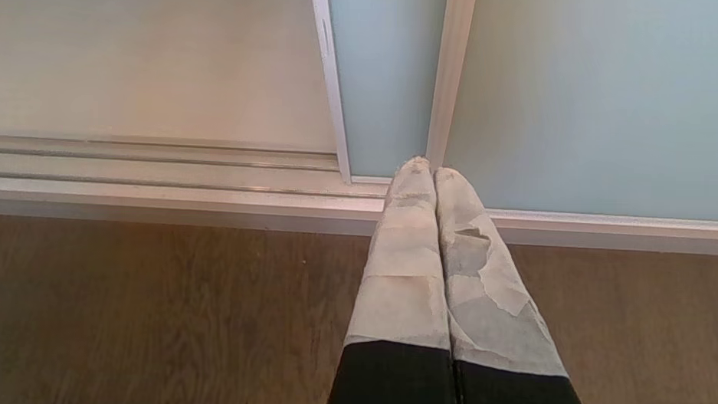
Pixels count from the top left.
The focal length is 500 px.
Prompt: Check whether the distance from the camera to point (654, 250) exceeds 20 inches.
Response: Yes

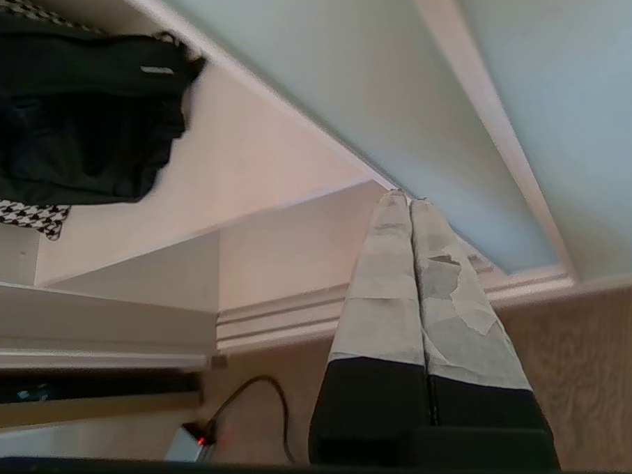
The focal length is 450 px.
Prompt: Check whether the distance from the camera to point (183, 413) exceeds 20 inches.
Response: Yes

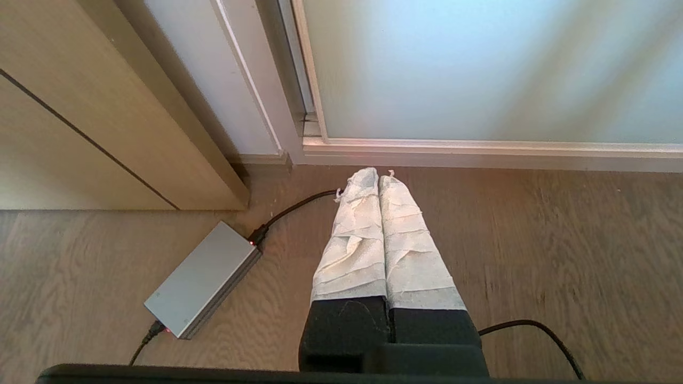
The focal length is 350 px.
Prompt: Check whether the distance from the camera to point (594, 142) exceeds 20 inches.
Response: Yes

